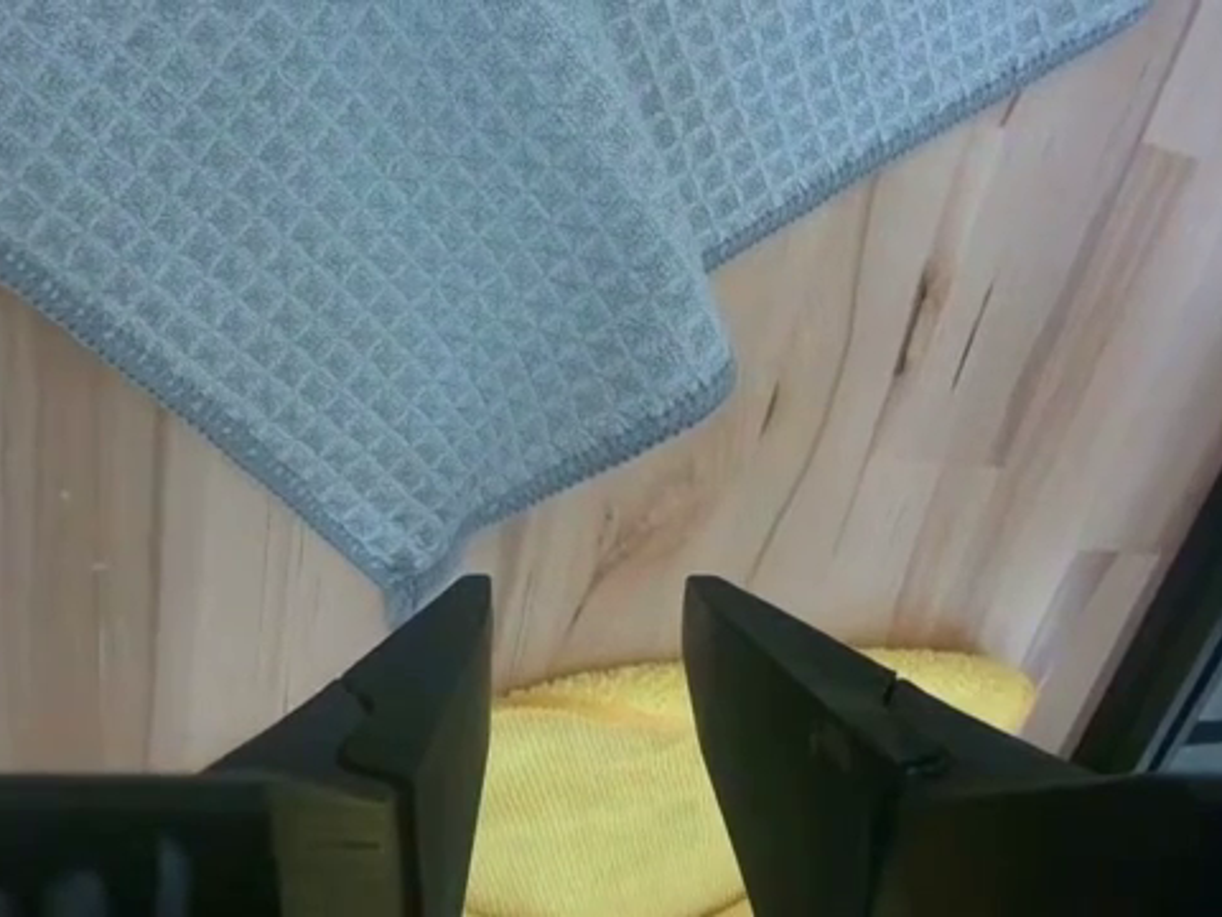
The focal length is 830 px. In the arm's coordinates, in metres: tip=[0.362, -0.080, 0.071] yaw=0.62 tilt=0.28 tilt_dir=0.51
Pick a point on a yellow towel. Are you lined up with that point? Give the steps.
Yellow towel: at (599, 841)
Spot straight below the gripper: (460, 417)
Gap right in the image ≈ 0.040 m
Gap up in the image ≈ -0.138 m
Image right, in the arm's axes = (cos(yaw), sin(yaw)) = (cos(0.62), sin(0.62)) = (0.814, 0.581)
Image up, in the arm's axes = (-sin(yaw), cos(yaw)) = (-0.581, 0.814)
Move = gap right × image right + gap up × image up = 0.040 × (0.814, 0.581) + (-0.138) × (-0.581, 0.814) = (0.113, -0.089) m
Target = tip + move = (0.362, -0.080) + (0.113, -0.089) = (0.475, -0.169) m
Distance to move = √(0.113² + (-0.089)²) = 0.144 m
Lined up (within 0.02 m)? 0.144 ≥ 0.02, so no
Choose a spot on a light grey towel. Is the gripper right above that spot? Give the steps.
Light grey towel: at (372, 215)
Spot straight below the gripper: (460, 417)
Gap right in the image ≈ -0.016 m
Gap up in the image ≈ 0.042 m
Image right, in the arm's axes = (cos(yaw), sin(yaw)) = (cos(0.62), sin(0.62)) = (0.814, 0.581)
Image up, in the arm's axes = (-sin(yaw), cos(yaw)) = (-0.581, 0.814)
Move = gap right × image right + gap up × image up = -0.016 × (0.814, 0.581) + 0.042 × (-0.581, 0.814) = (-0.037, 0.025) m
Target = tip + move = (0.362, -0.080) + (-0.037, 0.025) = (0.325, -0.055) m
Distance to move = √((-0.037)² + 0.025²) = 0.045 m
Lined up (within 0.02 m)? 0.045 ≥ 0.02, so no
